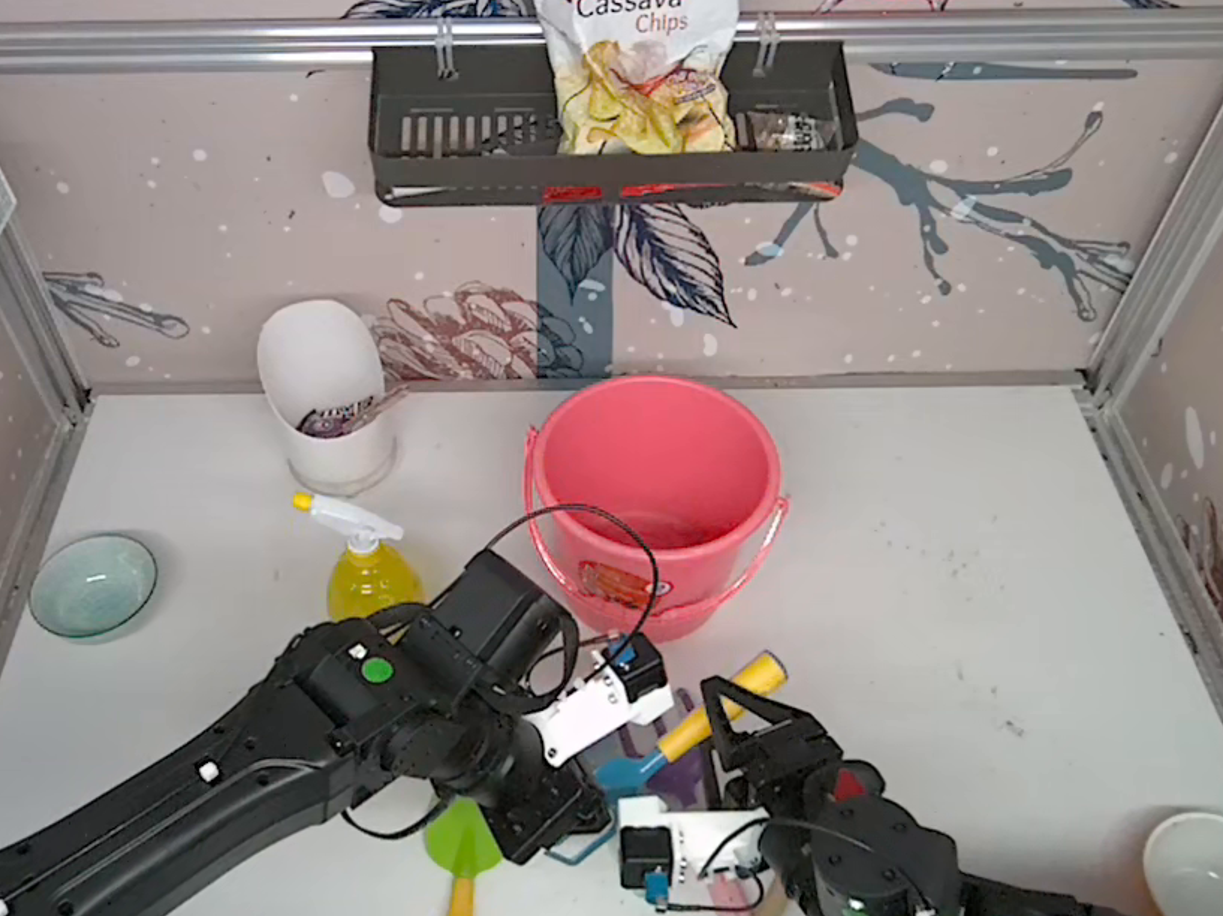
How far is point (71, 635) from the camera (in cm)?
99.4
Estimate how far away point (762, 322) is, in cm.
124.0
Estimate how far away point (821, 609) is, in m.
1.041
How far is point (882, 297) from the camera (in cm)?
122.2
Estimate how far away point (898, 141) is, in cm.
107.6
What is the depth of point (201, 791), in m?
0.480
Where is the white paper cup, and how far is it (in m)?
(316, 355), 1.081 m
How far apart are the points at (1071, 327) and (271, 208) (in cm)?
89.8
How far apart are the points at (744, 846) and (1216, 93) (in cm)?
86.4
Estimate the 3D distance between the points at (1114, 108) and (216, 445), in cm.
97.8
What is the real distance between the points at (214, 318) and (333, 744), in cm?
80.8
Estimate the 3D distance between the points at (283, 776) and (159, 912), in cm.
7.5
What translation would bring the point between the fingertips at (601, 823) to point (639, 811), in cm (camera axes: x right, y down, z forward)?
2.0, -2.8, -6.3
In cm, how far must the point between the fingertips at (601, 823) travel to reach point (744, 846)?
10.2
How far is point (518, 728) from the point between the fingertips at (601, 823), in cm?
13.2
